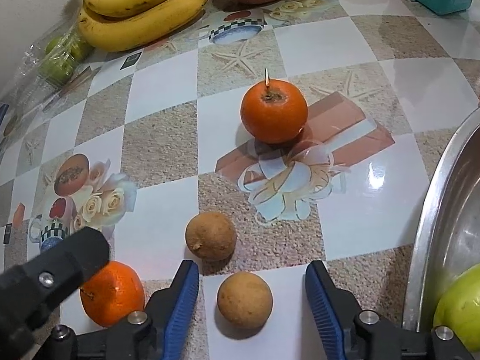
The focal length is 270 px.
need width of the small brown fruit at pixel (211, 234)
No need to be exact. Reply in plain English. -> The span of the small brown fruit at pixel (211, 234) from edge to edge is 25 mm.
